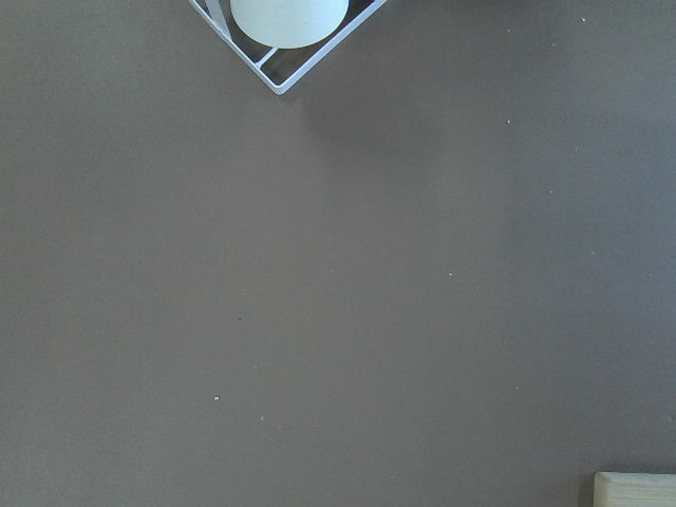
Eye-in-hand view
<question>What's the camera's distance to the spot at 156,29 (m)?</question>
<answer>Its depth is about 0.399 metres.</answer>
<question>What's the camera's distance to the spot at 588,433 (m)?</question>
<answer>Its depth is about 0.385 metres.</answer>
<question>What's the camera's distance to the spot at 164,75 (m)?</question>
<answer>Its depth is about 0.396 metres.</answer>
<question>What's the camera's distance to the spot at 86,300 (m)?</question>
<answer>Its depth is about 0.380 metres.</answer>
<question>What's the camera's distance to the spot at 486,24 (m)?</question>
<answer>Its depth is about 0.409 metres.</answer>
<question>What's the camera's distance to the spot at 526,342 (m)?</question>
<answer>Its depth is about 0.389 metres.</answer>
